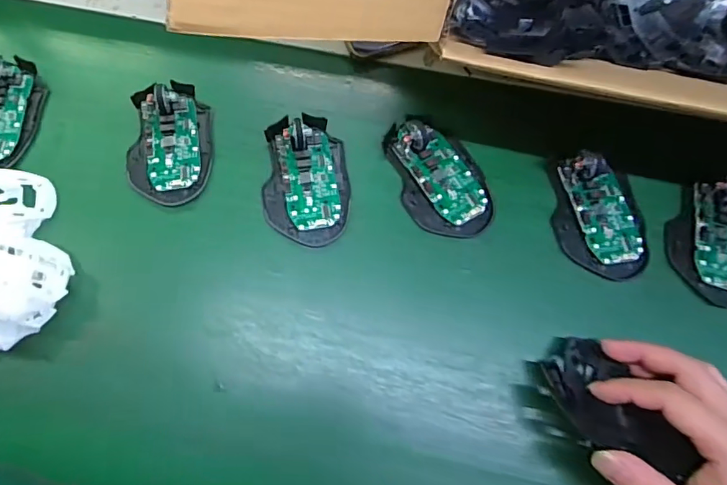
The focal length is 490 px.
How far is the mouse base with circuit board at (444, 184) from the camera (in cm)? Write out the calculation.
Edge pixels: (406, 117), (467, 238)
True size ≈ 11.7 cm
Apparent size = sqrt((467 - 406)^2 + (238 - 117)^2) = 136 px
Depth = focal length * true size / apparent size = 490 * 11.7 / 136 = 42.2 cm
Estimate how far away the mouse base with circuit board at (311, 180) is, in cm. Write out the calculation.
Edge pixels: (305, 114), (305, 246)
True size ≈ 11.3 cm
Apparent size = 246 - 114 = 132 px
Depth = focal length * true size / apparent size = 490 * 11.3 / 132 = 41.9 cm
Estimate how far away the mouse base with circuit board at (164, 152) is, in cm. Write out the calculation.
Edge pixels: (170, 81), (170, 207)
True size ≈ 11.1 cm
Apparent size = 207 - 81 = 126 px
Depth = focal length * true size / apparent size = 490 * 11.1 / 126 = 43.2 cm
